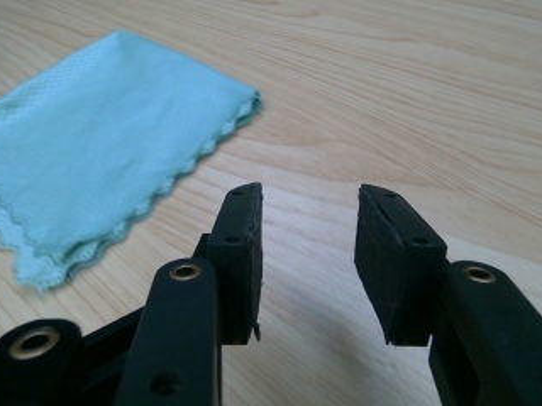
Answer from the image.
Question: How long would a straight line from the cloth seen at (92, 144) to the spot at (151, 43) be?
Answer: 3.4 inches.

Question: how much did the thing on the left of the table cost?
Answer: i can't tell its price from the photo.

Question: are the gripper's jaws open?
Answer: yes, they're apart

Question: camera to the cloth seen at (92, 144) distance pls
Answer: 7.4 inches.

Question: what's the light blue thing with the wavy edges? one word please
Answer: cloth

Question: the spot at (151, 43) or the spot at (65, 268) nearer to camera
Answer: The spot at (65, 268).

